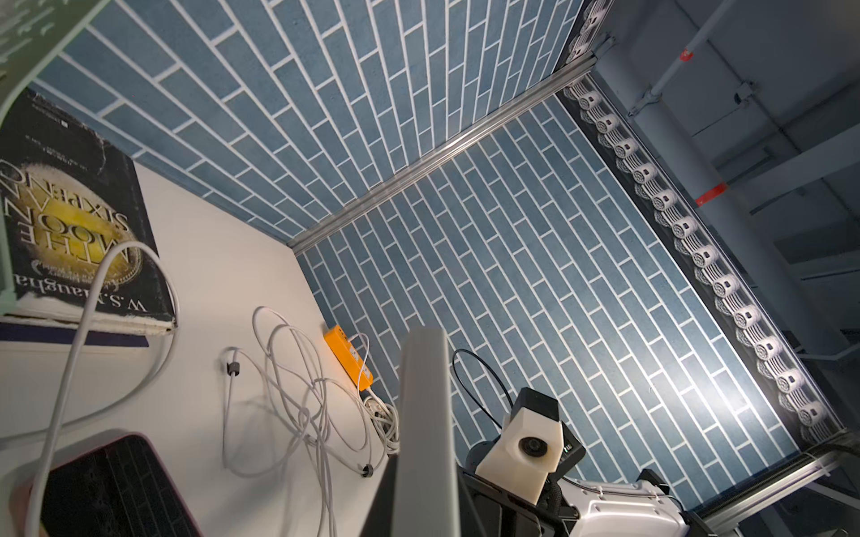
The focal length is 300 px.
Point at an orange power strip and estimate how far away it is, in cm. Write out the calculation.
Location: (341, 347)
Opposite edges: (330, 329), (368, 386)
Apparent span = sqrt((368 - 330)^2 + (386 - 329)^2) = 69 px
Actual span ≈ 15.9 cm
Depth = focal length * actual span / apparent span = 300 * 15.9 / 69 = 69.1 cm
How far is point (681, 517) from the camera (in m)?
0.378
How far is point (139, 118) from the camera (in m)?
0.382
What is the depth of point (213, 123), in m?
0.436
